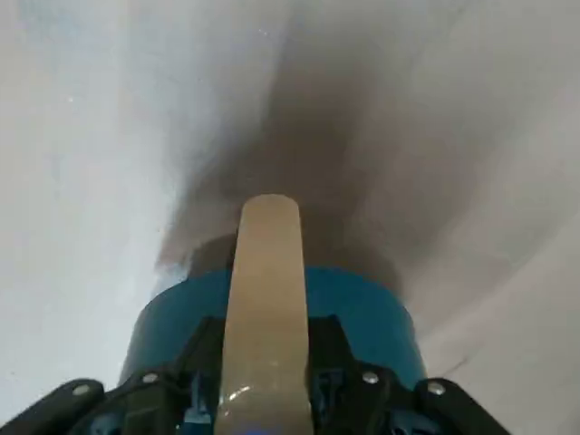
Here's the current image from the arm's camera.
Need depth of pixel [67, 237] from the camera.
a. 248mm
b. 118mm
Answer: a
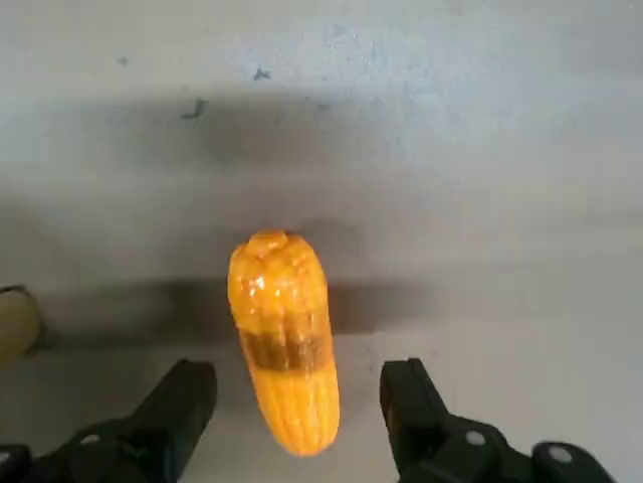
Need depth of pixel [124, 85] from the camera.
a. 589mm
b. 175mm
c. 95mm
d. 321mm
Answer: b
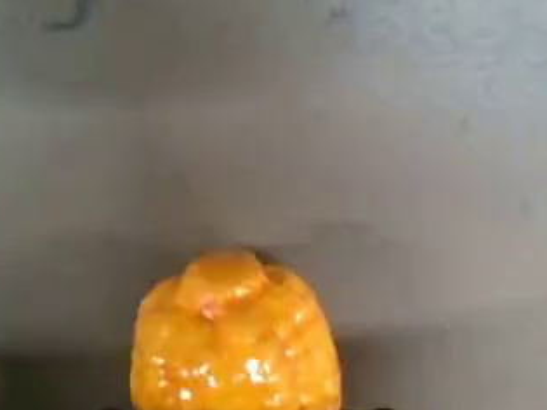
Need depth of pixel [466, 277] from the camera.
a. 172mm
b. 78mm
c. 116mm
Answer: a
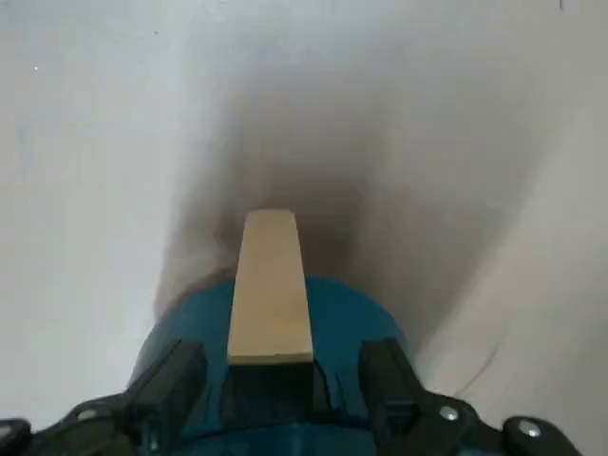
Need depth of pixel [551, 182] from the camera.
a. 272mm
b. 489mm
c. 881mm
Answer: a
